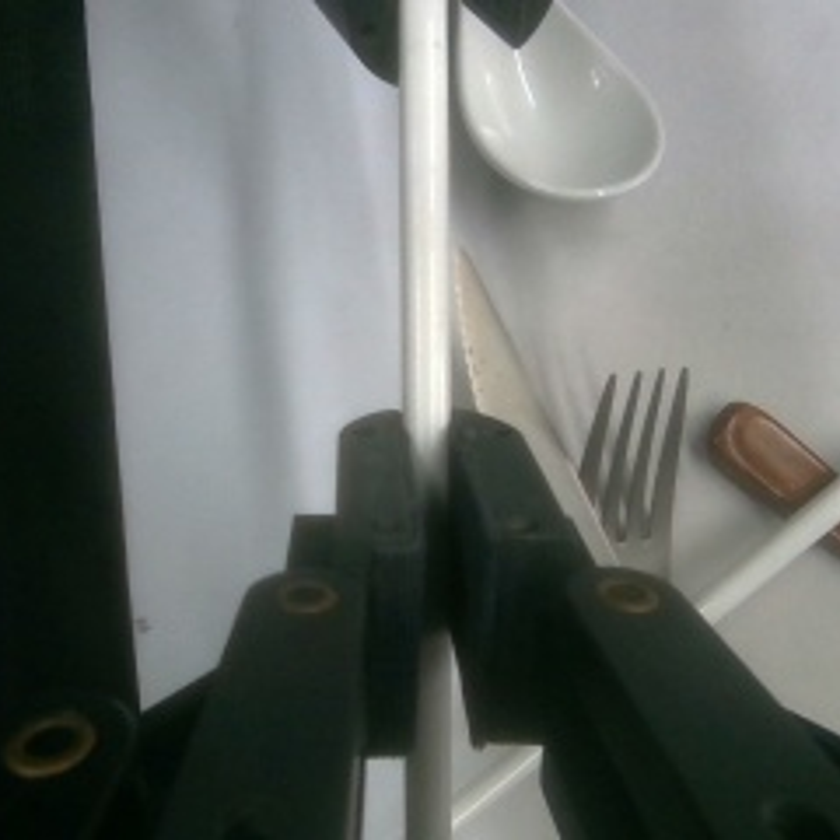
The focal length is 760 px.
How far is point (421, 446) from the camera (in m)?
0.09
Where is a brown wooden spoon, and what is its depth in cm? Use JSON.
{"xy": [771, 463], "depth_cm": 17.0}
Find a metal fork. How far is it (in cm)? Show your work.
Location: (638, 526)
Edge pixels: (583, 463), (674, 472)
Size in pixels = √((674 - 583)² + (472 - 463)²) = 91 px
Actual size ≈ 2.2 cm
Depth = focal length · actual size / size in pixels = 760 · 2.2 / 91 = 18.4 cm
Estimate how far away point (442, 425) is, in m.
0.09
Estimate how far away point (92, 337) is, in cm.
17.1
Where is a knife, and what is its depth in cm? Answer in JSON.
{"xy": [495, 376], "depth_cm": 15.7}
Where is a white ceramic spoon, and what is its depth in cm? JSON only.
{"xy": [554, 103], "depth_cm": 17.7}
